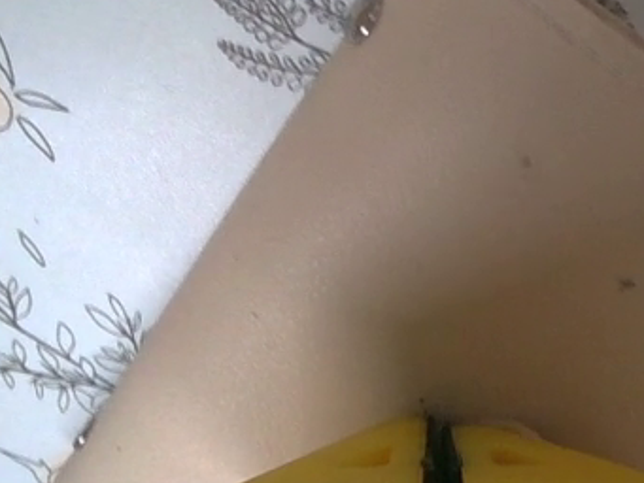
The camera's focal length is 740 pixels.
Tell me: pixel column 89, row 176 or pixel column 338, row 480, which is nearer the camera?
pixel column 338, row 480
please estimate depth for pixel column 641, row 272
7.8 cm
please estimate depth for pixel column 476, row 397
9.0 cm
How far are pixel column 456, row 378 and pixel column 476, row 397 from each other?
0.3 cm
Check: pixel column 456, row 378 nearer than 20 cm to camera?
yes
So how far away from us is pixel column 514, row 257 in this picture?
8.2 cm
